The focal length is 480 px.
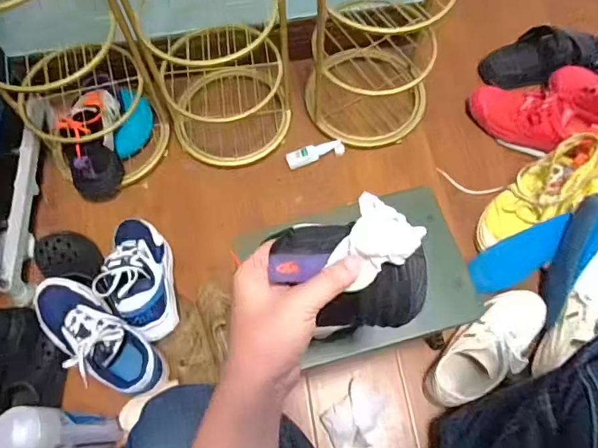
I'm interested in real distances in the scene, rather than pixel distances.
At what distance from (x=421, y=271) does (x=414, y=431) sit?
21.12 inches

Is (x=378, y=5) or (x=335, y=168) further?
(x=335, y=168)

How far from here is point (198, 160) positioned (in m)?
1.010

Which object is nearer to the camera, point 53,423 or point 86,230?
point 53,423

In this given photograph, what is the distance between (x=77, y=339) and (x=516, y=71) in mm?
1060

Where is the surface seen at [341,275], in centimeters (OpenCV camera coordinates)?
(3.3, 4.0, 37.4)

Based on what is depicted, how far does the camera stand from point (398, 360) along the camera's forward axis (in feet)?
2.834

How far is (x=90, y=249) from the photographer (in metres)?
0.915

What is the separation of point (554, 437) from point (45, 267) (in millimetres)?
843

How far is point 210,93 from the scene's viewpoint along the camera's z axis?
36.40 inches

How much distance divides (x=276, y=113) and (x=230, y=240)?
0.969ft

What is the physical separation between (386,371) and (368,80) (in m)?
0.547

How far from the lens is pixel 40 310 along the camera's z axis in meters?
0.801

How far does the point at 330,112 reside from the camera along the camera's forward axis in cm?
104.9

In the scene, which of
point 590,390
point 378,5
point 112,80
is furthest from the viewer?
point 112,80

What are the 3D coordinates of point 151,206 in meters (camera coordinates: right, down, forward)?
(-0.306, -0.037, 0.981)

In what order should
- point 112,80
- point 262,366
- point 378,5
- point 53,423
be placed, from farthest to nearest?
point 112,80 > point 378,5 > point 53,423 > point 262,366

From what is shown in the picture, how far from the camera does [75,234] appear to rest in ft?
3.005

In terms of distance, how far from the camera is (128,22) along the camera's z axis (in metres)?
0.777

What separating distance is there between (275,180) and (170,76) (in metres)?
0.288

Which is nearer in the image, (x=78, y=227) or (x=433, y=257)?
(x=433, y=257)

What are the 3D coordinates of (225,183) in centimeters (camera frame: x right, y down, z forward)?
(-15.2, -8.5, 99.1)

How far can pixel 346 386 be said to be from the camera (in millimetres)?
840
